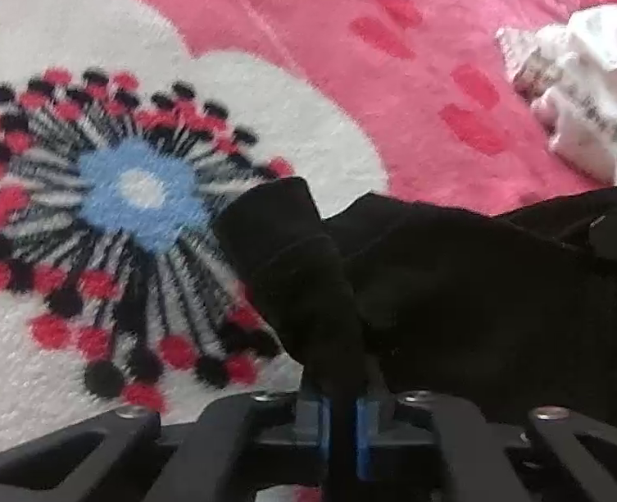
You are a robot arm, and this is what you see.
Distance of the point at 392,92 from the lens in centimetres? about 33.2 cm
Give me the depth of the point at 277,52. Measure in centimetres. about 29.5 cm
Is the point at 506,24 nearer to the point the photo was taken from than the point at 251,179? Reply YES or NO. NO
